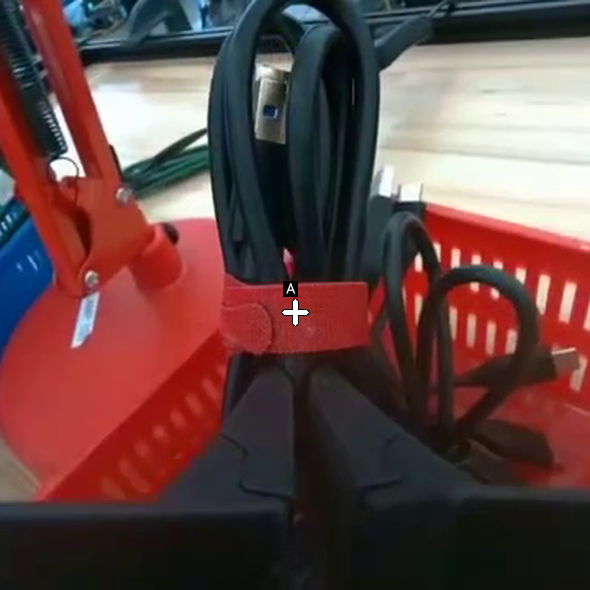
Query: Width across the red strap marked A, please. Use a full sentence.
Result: The span of the red strap marked A from edge to edge is 1.3 cm.
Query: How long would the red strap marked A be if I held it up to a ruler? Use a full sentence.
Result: From one end to the other, the red strap marked A is roughly 3.0 cm.
